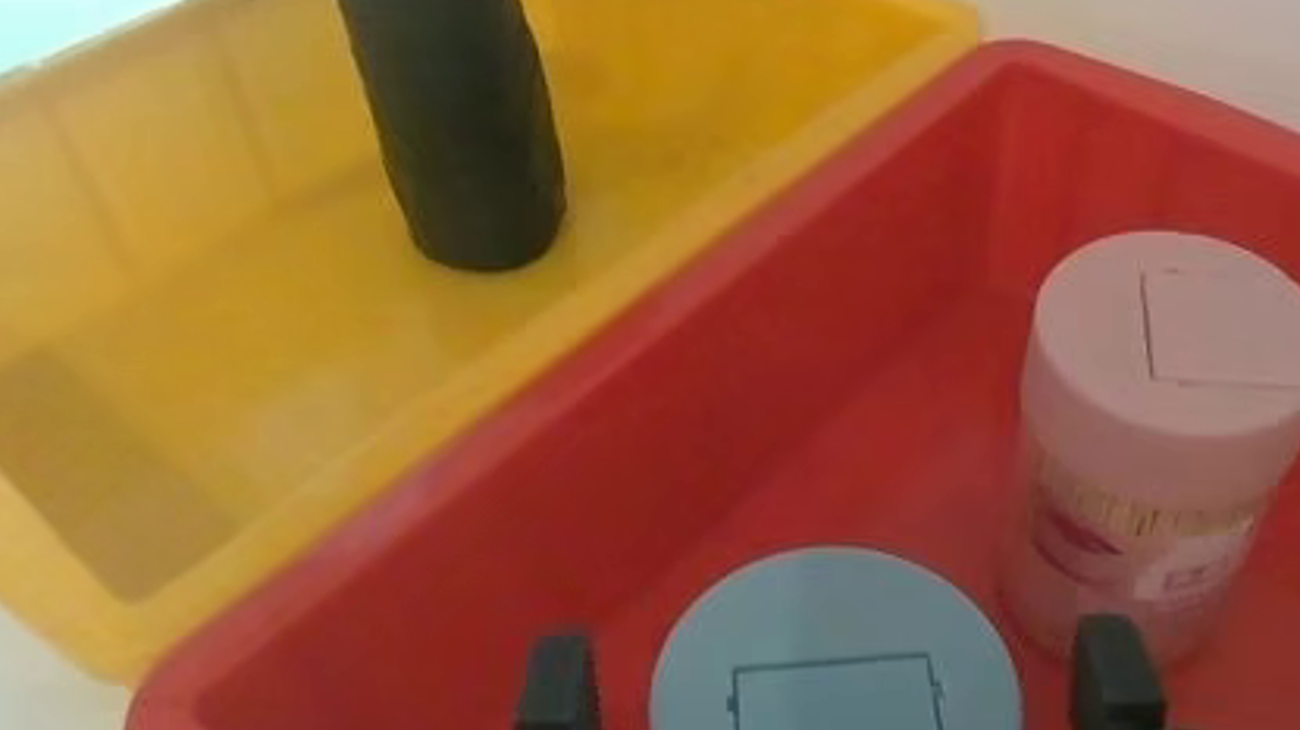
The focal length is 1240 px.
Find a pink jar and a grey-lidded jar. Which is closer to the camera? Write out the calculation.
Pink jar: at (1173, 437), depth ≈ 19.7 cm
Grey-lidded jar: at (834, 715), depth ≈ 16.1 cm
Depths: 16.1 < 19.7
Closer: grey-lidded jar
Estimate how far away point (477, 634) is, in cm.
23.0
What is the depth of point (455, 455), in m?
0.21
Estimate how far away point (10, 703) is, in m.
0.26
